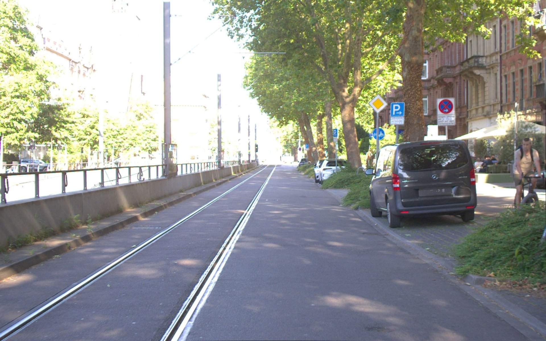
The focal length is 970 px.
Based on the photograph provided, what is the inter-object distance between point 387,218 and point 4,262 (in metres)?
13.3

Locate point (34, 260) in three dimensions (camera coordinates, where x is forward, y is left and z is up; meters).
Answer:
(14.77, 3.59, -1.41)

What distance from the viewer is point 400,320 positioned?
33.1ft

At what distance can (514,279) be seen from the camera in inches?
454

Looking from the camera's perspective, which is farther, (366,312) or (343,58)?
(343,58)

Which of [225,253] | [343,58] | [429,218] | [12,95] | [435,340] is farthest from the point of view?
[12,95]

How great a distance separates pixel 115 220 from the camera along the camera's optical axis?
21.8m

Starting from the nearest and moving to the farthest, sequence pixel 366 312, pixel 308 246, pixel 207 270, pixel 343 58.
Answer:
pixel 366 312 → pixel 207 270 → pixel 308 246 → pixel 343 58

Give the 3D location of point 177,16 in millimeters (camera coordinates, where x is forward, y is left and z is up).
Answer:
(35292, 3380, 5441)

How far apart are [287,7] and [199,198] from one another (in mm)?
15716

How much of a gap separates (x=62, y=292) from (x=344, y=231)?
10692 millimetres

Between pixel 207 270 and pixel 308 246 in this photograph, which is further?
pixel 308 246

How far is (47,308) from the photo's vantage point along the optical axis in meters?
11.1

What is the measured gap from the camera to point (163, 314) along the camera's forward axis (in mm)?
10491

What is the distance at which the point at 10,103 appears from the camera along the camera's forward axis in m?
75.4

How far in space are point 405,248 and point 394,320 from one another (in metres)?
8.69

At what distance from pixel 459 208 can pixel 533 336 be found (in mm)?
11659

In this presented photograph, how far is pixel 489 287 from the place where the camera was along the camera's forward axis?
11695 mm

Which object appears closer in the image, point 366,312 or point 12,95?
point 366,312

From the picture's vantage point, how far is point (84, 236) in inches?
724

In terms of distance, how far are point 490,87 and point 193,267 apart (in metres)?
63.4

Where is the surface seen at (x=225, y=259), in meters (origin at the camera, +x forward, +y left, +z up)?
(16.17, 0.75, -1.52)

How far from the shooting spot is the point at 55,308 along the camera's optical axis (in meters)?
11.1
